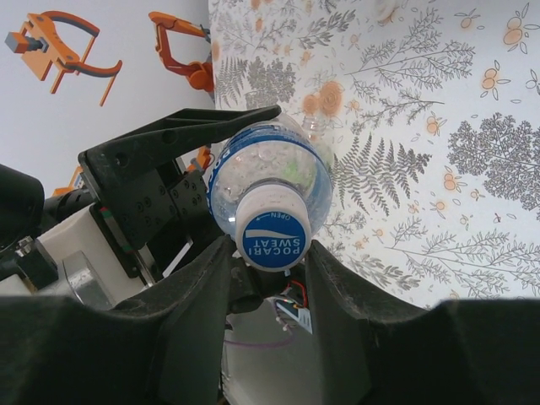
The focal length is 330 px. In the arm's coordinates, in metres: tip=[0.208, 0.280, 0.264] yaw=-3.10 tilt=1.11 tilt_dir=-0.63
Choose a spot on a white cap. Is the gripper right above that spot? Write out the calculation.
White cap: at (272, 235)
Where the gripper would land: (520, 182)
Gap right in the image ≈ 0.021 m, ignoring height (the point only appears left of the landing spot because of the viewpoint)
Gap up in the image ≈ 0.013 m, ignoring height (the point only appears below the landing spot because of the viewpoint)
Image right, in the arm's axes = (cos(yaw), sin(yaw)) = (cos(-3.10), sin(-3.10)) = (-0.999, -0.042)
Image up, in the arm's axes = (-sin(yaw), cos(yaw)) = (0.042, -0.999)
Move = gap right × image right + gap up × image up = 0.021 × (-0.999, -0.042) + 0.013 × (0.042, -0.999) = (-0.020, -0.014) m
Target = tip + move = (0.208, 0.280) + (-0.020, -0.014) = (0.188, 0.266) m
Distance to move = √((-0.020)² + (-0.014)²) = 0.024 m
Lined up (within 0.02 m)? 0.024 ≥ 0.02, so no
